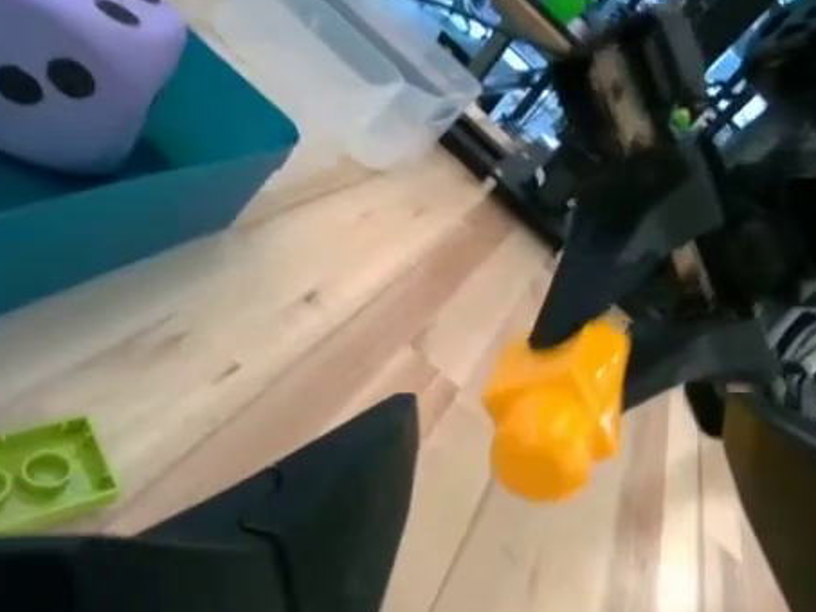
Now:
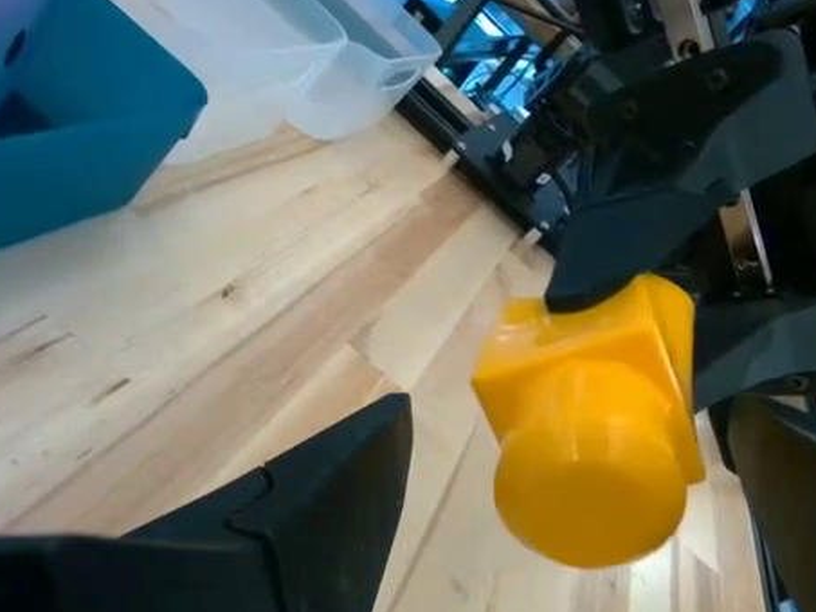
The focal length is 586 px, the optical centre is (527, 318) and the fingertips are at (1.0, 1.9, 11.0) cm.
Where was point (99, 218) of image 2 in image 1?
[208, 236]
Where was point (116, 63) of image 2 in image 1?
[227, 112]
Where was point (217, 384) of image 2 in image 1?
[306, 372]
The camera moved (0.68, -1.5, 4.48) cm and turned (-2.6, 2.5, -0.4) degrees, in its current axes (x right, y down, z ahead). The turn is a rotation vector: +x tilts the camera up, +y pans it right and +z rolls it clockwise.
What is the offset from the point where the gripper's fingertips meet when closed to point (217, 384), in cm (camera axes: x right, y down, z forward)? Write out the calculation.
In image 1: (306, 372)
Lens distortion: small
With the camera's turn undone = (306, 372) rotated by (2.6, -2.5, 0.4) degrees = (277, 344)
Shift in x = 277 - 217 = 60 px
Pixels from centre = 277 - 527 = -250 px
Depth = (focal length * move right - pixels from centre * move ahead) / shift = (586 * 0.68 - (-250) * 4.48) / 60 = (398.48 - (-1120)) / 60 = 1518.48 / 60 = 25.3 cm
Right of the camera: about -13.6 cm
Down from the camera: about 2.9 cm
From the fingertips = (right, down, depth) - fingertips = (-13.6, 2.9, 25.3) - (1.0, 1.9, 11.0) = (-14.6, 1.0, 14.3) cm
Between the fingers? no
